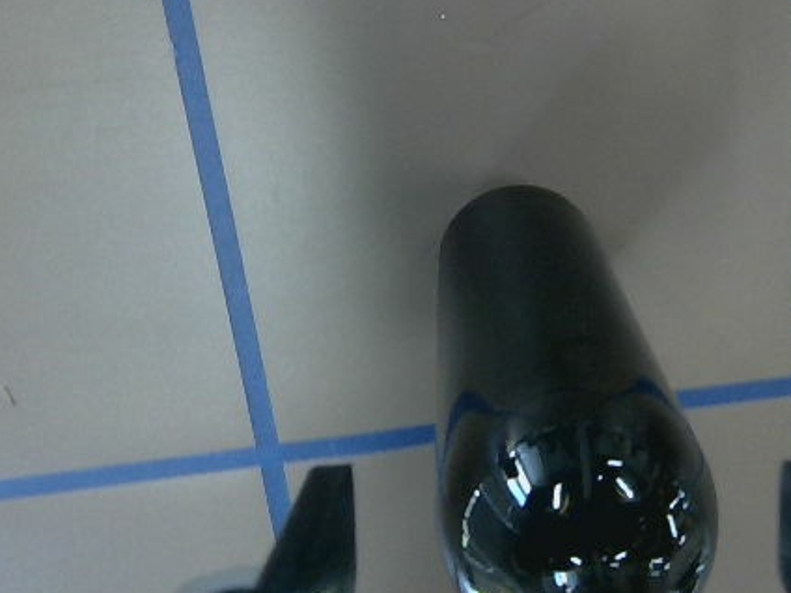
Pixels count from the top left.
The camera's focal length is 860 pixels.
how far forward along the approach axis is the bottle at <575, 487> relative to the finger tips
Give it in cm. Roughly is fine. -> ~2 cm
